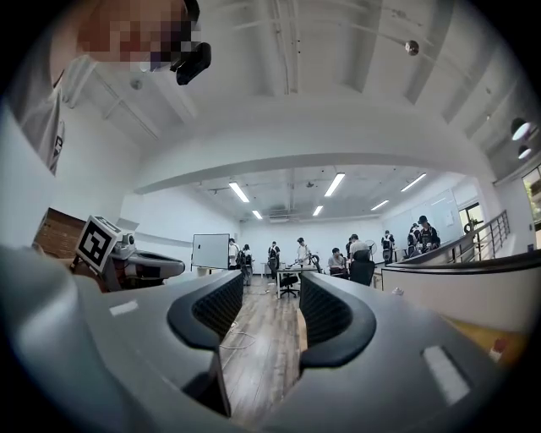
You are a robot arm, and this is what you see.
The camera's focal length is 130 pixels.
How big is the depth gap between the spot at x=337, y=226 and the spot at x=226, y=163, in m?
The gap is 3.96 metres.
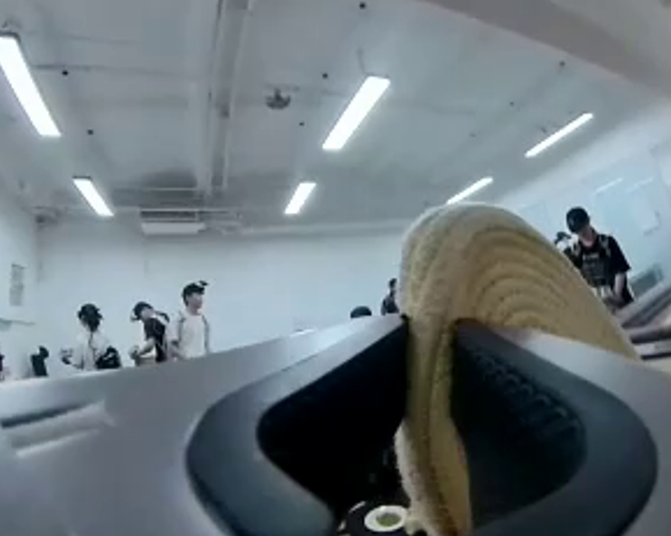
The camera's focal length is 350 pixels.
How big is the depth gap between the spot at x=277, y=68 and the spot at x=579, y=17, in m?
The gap is 2.24 metres.
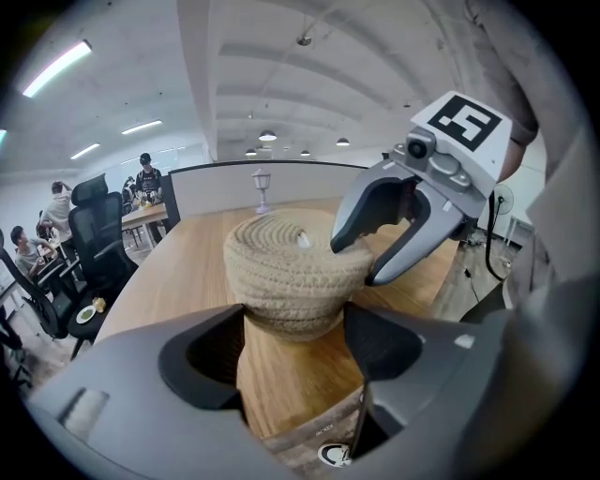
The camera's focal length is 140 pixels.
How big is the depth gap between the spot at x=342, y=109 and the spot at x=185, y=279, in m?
The gap is 3.81 metres.
